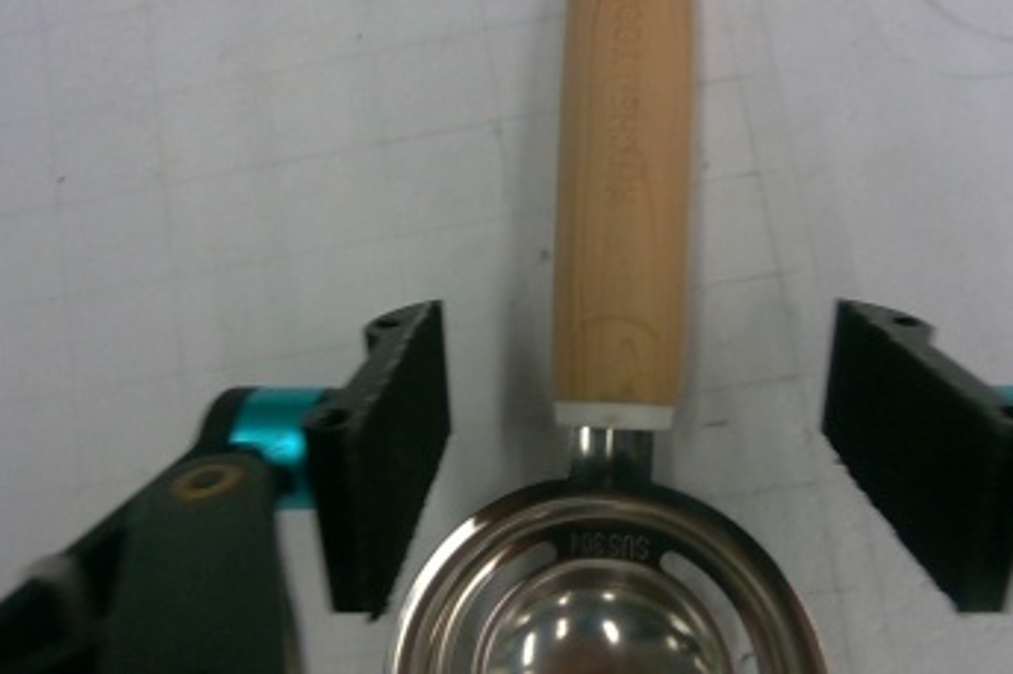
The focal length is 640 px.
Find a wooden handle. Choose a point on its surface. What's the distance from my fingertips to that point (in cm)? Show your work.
Where the fingertips would meet: at (621, 357), depth ≈ 11.2 cm
Wooden handle: at (625, 154), depth ≈ 10.3 cm
Forward = object depth - fingertip depth = 10.3 - 11.2 = -0.9 cm
Right of the fingertips ≈ 0.0 cm
Down from the fingertips ≈ -3.3 cm
Distance = √(forward² + right² + down²) = √((-0.9)² + 0.0² + (-3.3)²) = 3.4 cm
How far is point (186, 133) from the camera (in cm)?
13.2
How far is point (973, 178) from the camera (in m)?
0.119
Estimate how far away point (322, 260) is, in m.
0.127
